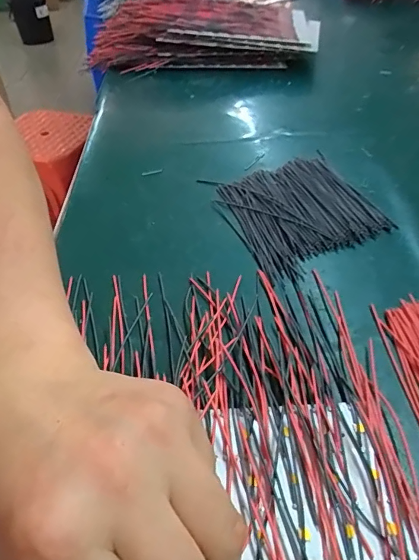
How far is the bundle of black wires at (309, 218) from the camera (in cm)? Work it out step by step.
Endpoints: (198, 181), (396, 227)
True span ≈ 17.6 cm
Span in pixels = √((396 − 198)² + (227 − 181)²) = 203 px
Focal length ≈ 430 px
Depth = focal length × true span / span in pixels = 430 × 17.6 / 203 = 37.3 cm
